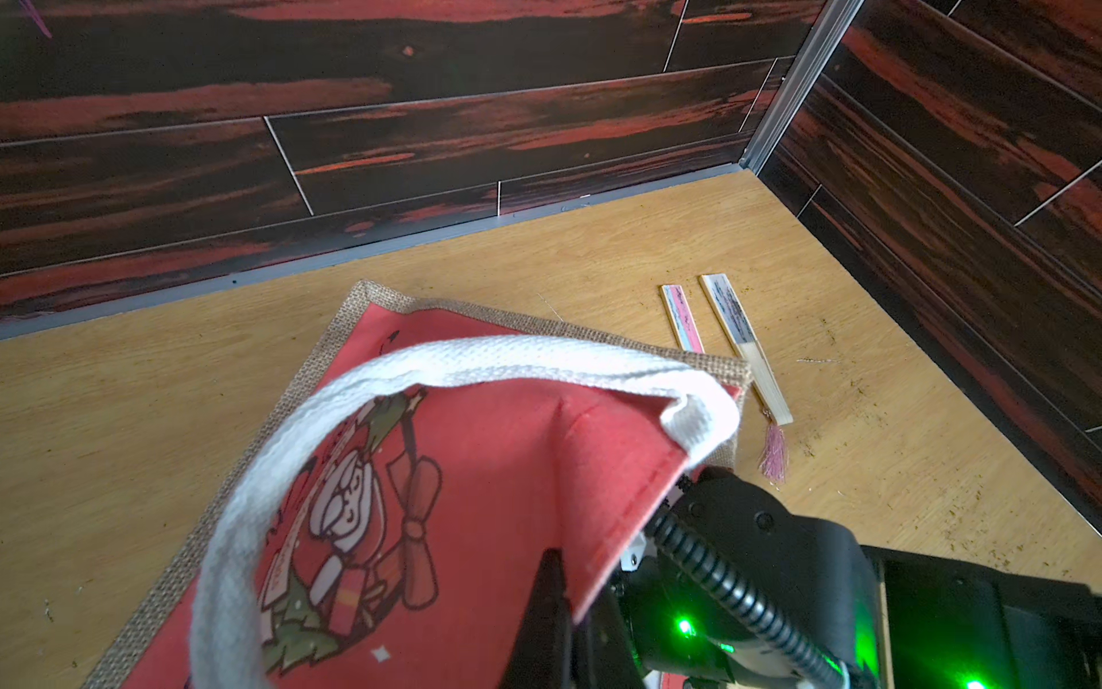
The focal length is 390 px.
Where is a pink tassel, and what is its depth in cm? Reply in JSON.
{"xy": [775, 453], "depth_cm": 42.9}
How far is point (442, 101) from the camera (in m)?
0.393
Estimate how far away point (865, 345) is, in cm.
53.0
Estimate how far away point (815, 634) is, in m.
0.128
